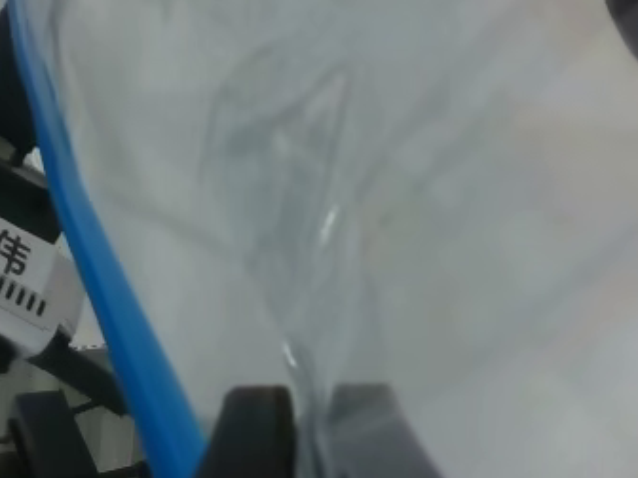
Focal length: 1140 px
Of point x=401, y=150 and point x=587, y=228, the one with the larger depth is point x=401, y=150.
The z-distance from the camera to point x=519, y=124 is 32.3 cm.
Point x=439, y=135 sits 34.7 cm from the camera.
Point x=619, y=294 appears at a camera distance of 28.8 cm.
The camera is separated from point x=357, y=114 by 36.2 cm.
